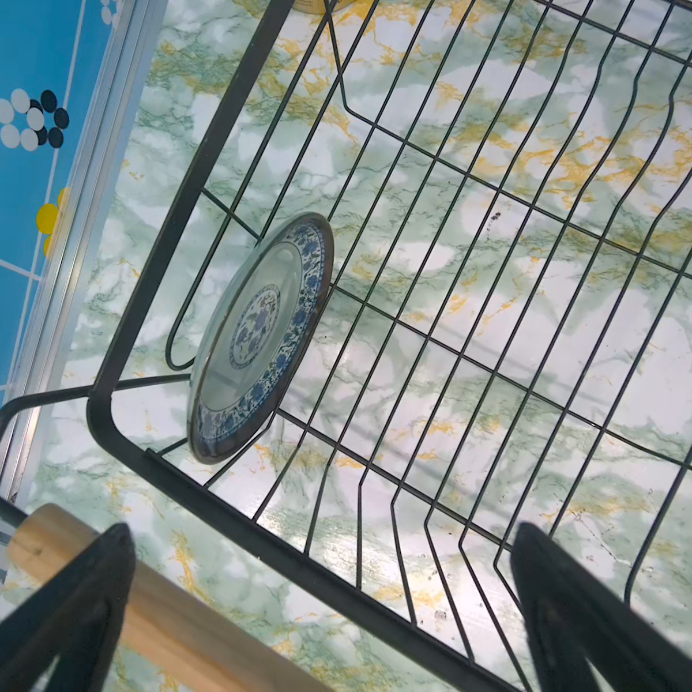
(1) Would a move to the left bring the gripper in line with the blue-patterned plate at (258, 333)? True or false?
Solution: true
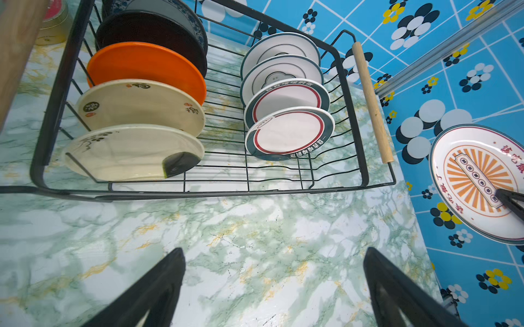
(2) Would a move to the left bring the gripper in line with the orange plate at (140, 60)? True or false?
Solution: true
